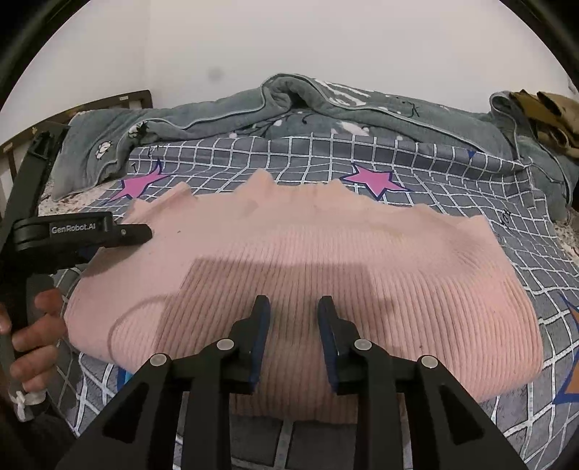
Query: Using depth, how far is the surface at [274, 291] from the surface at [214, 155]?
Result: about 0.413 metres
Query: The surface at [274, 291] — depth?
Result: about 0.124 metres
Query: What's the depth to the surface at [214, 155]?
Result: about 0.434 metres
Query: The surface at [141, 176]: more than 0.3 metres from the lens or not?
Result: yes
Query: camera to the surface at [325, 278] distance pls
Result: about 0.129 metres
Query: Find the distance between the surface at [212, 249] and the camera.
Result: about 0.154 metres
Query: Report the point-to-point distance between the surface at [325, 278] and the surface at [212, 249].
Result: about 0.083 metres
